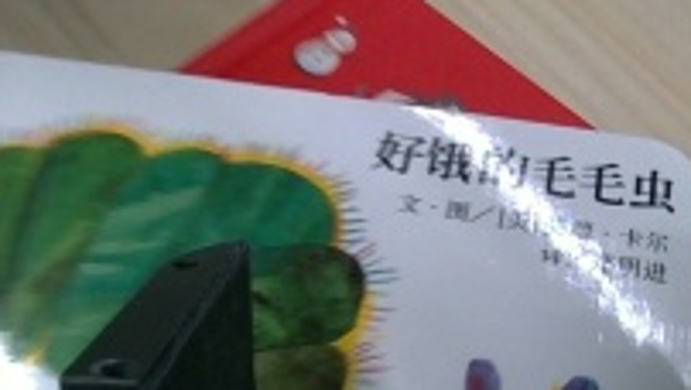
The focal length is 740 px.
<question>Taking depth into account, what's the distance between the spot at (655, 354) and the spot at (172, 29)?</question>
<answer>134 millimetres</answer>
<question>What distance is the spot at (100, 326) from the camera at?</question>
<answer>120 millimetres</answer>
<question>The spot at (586, 230) or the spot at (333, 29), farther from camera?</question>
<answer>the spot at (333, 29)</answer>
<question>Less than 50 millimetres between the lens and the spot at (655, 354)? True or false?</question>
<answer>false</answer>
